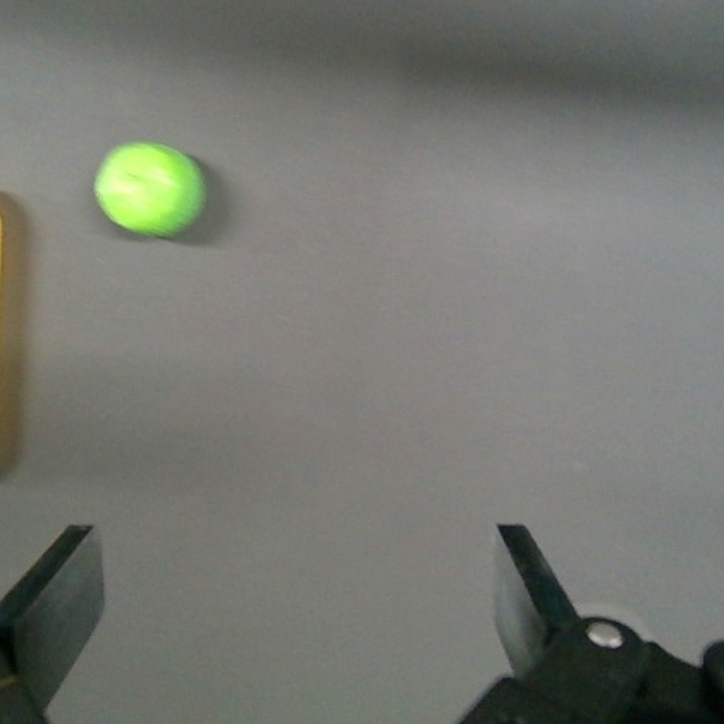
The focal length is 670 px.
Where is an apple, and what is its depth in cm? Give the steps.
Pixel: (152, 188)
Opposite edges: (96, 172), (204, 208)
Span in the image = sqrt((204 - 96)**2 + (208 - 172)**2) = 114 px
Actual span ~ 9.0 cm
Depth = focal length * actual span / span in the image = 670 * 9.0 / 114 = 52.9 cm
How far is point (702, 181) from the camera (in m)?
0.553
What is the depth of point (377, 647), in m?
0.619
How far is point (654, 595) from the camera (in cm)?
60.5
